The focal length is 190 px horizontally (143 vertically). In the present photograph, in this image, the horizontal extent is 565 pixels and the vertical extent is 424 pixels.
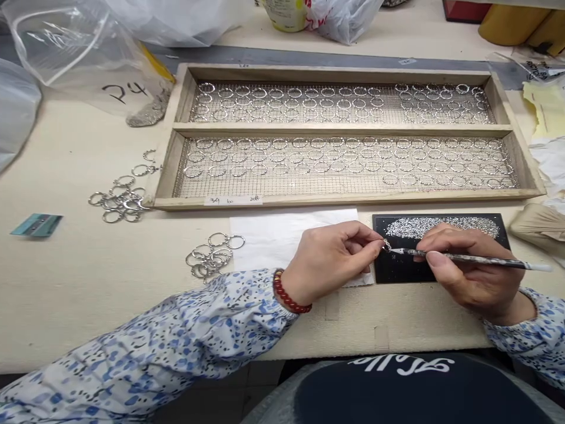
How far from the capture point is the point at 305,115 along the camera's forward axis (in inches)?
11.00

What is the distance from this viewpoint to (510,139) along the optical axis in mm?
170

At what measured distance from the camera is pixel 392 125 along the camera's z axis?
0.22m

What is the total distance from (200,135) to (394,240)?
1.045 feet

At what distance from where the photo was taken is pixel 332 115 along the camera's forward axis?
0.27 meters

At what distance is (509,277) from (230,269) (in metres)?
0.27

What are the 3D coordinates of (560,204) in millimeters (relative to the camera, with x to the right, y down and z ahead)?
(360, -14, 134)

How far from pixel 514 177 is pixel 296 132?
32.2cm

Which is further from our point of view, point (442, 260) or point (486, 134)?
point (486, 134)

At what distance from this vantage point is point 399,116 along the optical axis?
237mm

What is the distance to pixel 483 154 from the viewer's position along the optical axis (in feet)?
0.61

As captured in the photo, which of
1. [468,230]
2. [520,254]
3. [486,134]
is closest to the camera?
[468,230]

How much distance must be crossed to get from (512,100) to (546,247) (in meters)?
0.33

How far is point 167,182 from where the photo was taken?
0.953ft

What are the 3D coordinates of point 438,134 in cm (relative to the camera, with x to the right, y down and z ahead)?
(21.1, -14.8, 20.5)

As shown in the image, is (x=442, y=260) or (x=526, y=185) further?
(x=526, y=185)

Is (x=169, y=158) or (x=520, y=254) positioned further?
(x=169, y=158)

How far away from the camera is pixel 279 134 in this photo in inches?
10.97

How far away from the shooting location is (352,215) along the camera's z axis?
218 mm

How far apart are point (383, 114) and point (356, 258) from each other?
0.28 metres

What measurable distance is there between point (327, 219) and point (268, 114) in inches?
8.70

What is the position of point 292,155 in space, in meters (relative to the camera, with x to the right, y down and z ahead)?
(0.015, -0.101, 0.265)

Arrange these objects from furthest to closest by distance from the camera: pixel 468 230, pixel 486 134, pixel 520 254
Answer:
pixel 486 134 → pixel 520 254 → pixel 468 230
